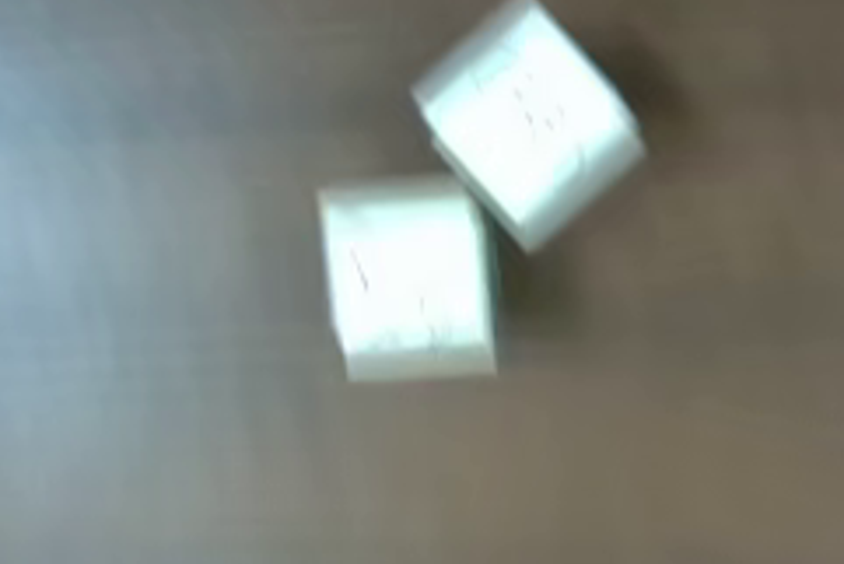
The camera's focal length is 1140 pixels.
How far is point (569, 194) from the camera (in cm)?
24.6
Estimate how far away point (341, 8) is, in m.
0.25
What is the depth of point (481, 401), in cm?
25.7
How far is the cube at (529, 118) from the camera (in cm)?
21.3
